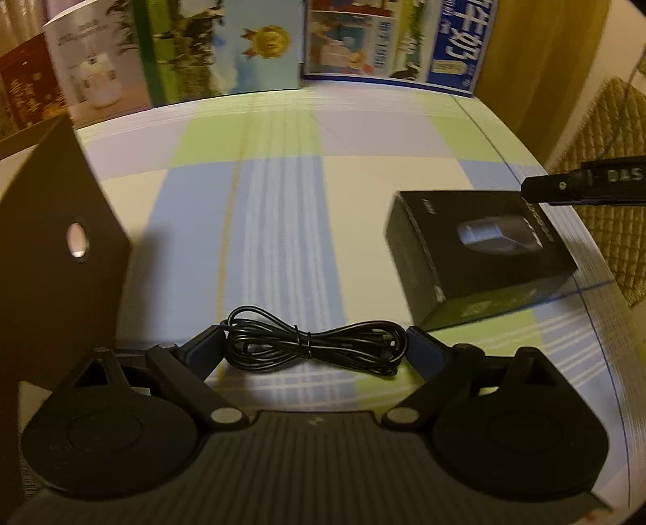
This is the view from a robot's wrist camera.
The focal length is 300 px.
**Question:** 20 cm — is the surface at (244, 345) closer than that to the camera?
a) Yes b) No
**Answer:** a) Yes

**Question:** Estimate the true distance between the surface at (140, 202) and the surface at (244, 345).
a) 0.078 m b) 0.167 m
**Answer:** b) 0.167 m

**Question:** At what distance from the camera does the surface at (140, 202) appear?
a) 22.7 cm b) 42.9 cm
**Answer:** a) 22.7 cm

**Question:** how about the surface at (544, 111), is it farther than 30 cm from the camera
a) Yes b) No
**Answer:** a) Yes

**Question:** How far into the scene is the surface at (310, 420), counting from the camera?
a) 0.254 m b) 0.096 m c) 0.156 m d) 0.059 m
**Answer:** d) 0.059 m

